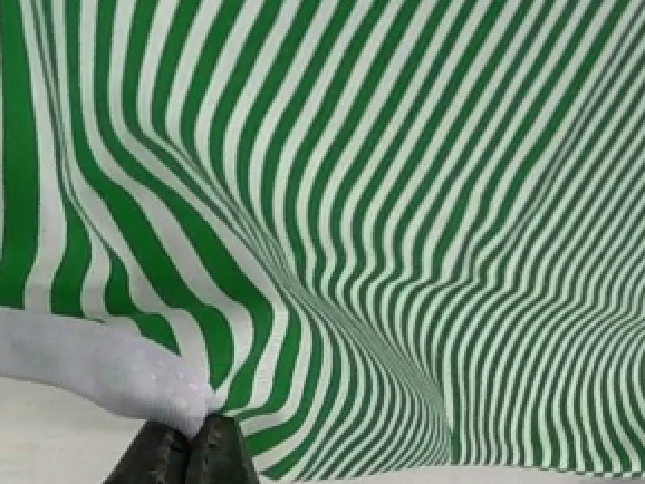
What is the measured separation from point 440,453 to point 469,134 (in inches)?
5.25

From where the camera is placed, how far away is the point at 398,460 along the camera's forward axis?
0.998ft

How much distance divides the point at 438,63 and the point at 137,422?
12.2 cm

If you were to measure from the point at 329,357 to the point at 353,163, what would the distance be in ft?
0.174

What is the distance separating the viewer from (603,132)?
29.7 cm

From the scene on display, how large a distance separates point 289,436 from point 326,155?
7.8cm

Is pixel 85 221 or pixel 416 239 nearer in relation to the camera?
pixel 85 221

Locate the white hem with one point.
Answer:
(168, 389)

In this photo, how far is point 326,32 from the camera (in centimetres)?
20.6

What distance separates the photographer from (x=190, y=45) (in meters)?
0.185

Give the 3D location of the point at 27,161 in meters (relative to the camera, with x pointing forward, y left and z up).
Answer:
(0.168, 0.057, 0.016)

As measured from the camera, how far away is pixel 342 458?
27.4 centimetres

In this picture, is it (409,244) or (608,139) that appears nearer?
(409,244)

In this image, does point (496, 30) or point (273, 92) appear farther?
point (496, 30)

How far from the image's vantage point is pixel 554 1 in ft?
0.818

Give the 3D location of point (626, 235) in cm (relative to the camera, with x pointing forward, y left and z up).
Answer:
(34.2, -11.2, 0.2)

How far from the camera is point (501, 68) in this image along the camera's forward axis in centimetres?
24.9

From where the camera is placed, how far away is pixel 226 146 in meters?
0.204
